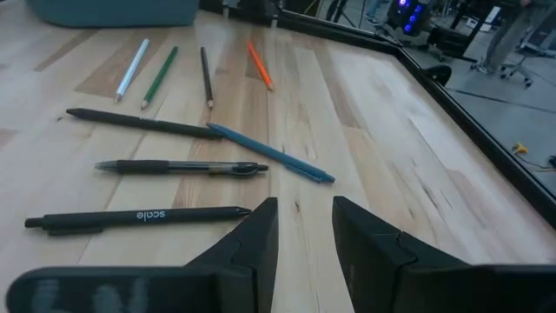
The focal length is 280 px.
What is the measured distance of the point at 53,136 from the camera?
0.240 metres

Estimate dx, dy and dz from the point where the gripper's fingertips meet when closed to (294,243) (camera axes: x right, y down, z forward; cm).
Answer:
(0.2, 4.8, 11.0)

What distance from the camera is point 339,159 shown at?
31.6cm

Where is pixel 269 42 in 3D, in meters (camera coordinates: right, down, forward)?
(-0.019, -0.228, 0.556)

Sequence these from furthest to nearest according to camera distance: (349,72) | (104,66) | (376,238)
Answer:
(349,72) → (104,66) → (376,238)

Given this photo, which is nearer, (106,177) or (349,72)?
(106,177)

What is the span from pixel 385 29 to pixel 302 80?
4.734m

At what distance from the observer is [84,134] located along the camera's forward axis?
0.824 ft

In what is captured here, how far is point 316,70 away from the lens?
19.73 inches

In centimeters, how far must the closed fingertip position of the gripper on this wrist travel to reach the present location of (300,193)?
15.2

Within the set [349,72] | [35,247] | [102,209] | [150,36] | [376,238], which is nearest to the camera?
[376,238]

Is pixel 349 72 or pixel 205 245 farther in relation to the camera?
pixel 349 72

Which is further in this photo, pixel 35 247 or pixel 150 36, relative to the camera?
pixel 150 36

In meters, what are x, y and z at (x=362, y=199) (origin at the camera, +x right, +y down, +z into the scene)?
(0.082, 0.041, 0.275)

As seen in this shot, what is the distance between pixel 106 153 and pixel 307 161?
18.8 cm

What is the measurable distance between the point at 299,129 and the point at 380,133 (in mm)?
122

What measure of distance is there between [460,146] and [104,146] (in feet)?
1.487

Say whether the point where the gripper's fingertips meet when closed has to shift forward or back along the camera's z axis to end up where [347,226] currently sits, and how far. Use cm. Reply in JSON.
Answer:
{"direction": "back", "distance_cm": 2.4}

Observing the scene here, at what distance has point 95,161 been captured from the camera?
23.1 centimetres

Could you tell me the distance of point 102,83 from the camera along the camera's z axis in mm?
316

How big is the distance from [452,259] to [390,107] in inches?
17.14

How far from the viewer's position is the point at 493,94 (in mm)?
3627

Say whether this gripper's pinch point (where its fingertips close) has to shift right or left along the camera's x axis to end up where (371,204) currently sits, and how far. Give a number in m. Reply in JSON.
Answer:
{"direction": "right", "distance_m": 0.079}

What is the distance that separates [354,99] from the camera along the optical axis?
44.7 centimetres

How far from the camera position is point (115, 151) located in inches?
9.61

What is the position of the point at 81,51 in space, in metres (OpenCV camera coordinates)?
(-0.254, -0.135, 0.356)

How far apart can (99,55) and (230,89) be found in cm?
17.4
